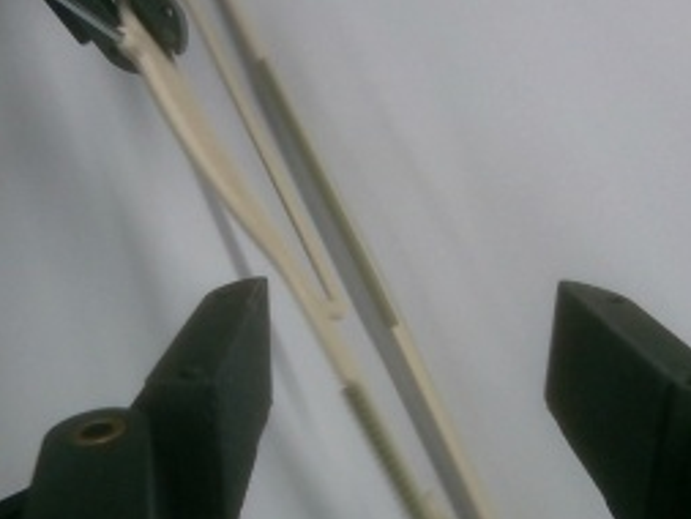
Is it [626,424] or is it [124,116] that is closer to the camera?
[626,424]

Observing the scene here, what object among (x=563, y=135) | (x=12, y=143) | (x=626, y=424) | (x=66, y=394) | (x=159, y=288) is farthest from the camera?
(x=563, y=135)

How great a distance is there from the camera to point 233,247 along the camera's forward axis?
0.264m

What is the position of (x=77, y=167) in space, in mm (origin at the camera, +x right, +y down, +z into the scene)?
(-121, -41, 271)

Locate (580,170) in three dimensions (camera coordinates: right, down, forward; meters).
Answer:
(0.122, -0.046, 0.306)

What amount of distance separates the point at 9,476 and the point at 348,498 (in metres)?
0.125

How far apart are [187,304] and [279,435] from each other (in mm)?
67

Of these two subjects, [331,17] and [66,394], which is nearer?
[66,394]

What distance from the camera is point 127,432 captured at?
6.6 centimetres

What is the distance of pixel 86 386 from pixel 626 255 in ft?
0.825

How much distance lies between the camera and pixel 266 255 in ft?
0.795

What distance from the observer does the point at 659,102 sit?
13.13 inches

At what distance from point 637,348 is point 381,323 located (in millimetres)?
180

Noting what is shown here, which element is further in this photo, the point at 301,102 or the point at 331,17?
the point at 331,17

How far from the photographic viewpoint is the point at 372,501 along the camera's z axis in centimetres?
22.5

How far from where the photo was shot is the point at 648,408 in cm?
7.4

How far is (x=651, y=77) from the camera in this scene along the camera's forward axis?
1.119 feet

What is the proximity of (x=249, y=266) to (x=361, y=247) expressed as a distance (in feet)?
0.168

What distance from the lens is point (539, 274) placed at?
0.277 metres

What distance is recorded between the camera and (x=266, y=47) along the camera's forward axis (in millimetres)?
313

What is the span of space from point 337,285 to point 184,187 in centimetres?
8.4

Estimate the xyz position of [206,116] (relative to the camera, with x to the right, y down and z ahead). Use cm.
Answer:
(-6.7, -6.9, 29.1)

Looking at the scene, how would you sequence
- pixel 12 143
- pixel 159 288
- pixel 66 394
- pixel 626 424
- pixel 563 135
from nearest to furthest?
pixel 626 424, pixel 66 394, pixel 159 288, pixel 12 143, pixel 563 135
